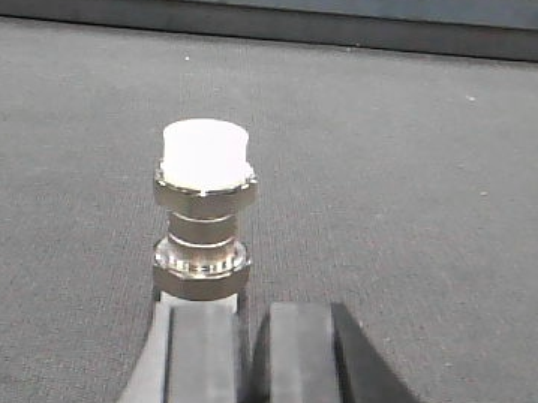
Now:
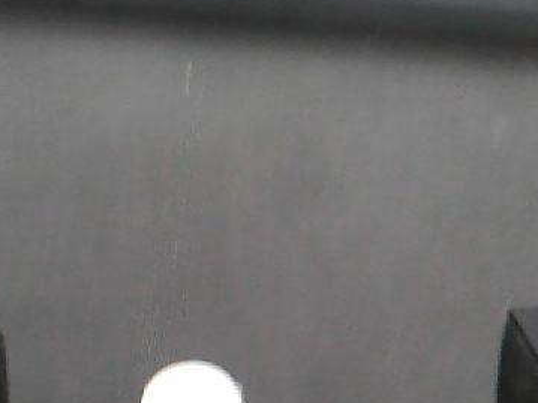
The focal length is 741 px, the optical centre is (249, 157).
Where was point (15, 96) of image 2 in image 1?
[31, 63]
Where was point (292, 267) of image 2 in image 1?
[288, 166]
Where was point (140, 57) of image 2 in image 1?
[143, 47]
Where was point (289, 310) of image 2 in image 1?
[286, 190]
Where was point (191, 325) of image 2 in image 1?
hidden
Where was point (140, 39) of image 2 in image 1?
[142, 38]
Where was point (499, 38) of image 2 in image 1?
[468, 44]
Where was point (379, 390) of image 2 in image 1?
[370, 237]
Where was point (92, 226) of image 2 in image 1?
[104, 137]
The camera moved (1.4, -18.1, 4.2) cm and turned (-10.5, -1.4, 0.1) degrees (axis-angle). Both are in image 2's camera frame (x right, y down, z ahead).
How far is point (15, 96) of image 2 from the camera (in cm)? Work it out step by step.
Same point in image 1: (31, 63)
Lens distortion: small
Without the rotation = (31, 63) rotated by (10.5, 1.4, -0.1) degrees = (42, -78)
Shift in y = -78 - 96 = -174 px
Pixels from centre = -78 - 157 = -235 px
Depth = (focal length × move down - pixels from centre × move ahead) / shift = (741 × (-18.1) - (-235) × 4.2) / (-174) = (-13412.1 - (-987)) / (-174) = -12425.1 / (-174) = 71.4 cm
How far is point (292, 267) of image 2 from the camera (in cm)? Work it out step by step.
Same point in image 1: (288, 166)
Lens distortion: small
Without the rotation = (288, 166) rotated by (10.5, 1.4, -0.1) degrees = (307, 29)
Shift in y = 29 - 267 = -238 px
Pixels from centre = 29 - 157 = -128 px
Depth = (focal length × move down - pixels from centre × move ahead) / shift = (741 × (-18.1) - (-128) × 4.2) / (-238) = (-13412.1 - (-537.6)) / (-238) = -12874.5 / (-238) = 54.1 cm
